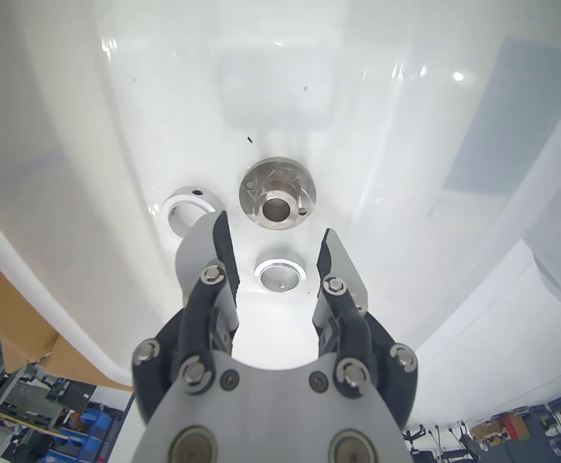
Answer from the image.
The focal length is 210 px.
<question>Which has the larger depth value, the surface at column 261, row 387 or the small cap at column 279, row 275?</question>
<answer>small cap at column 279, row 275</answer>
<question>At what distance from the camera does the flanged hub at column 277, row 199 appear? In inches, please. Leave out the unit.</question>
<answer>5.4</answer>
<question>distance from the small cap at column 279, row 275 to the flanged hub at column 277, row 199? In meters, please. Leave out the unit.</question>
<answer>0.094</answer>
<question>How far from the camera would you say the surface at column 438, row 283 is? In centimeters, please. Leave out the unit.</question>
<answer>21.0</answer>
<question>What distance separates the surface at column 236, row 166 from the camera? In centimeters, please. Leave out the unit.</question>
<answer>14.9</answer>
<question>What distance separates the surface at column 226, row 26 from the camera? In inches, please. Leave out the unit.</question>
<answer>4.1</answer>
